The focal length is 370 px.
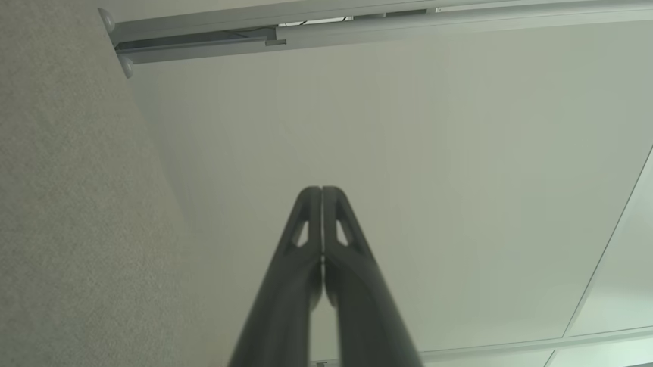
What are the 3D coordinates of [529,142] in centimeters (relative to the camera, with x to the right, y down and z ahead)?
(41.1, -8.3, 74.6)

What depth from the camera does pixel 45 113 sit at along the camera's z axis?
0.714 feet

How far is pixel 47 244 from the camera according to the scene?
208mm

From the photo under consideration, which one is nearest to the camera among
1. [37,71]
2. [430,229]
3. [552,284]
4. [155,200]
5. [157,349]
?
[37,71]

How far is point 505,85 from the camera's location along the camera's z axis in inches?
26.51

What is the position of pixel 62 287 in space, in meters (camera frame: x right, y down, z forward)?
(-0.156, 0.062, 0.217)

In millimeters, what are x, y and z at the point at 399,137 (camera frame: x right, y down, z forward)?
(142, -90, 726)

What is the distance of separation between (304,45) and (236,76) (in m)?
0.13

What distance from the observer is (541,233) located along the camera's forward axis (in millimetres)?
889

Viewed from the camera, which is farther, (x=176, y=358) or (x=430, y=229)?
(x=430, y=229)

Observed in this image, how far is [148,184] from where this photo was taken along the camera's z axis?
0.36m

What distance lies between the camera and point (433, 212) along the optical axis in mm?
839

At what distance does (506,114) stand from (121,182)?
2.193 ft

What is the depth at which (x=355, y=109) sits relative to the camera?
68.7 cm

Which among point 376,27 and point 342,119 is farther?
point 342,119

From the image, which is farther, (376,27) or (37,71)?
(376,27)

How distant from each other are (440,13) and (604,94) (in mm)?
372

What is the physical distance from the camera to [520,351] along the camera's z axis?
3.733 ft

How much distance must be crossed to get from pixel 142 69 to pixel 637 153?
993 mm

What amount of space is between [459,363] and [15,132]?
1.26 m

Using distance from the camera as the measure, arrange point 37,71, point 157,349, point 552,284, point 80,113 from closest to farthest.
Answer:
1. point 37,71
2. point 80,113
3. point 157,349
4. point 552,284

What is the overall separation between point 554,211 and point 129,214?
34.62 inches

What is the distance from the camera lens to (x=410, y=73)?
654mm
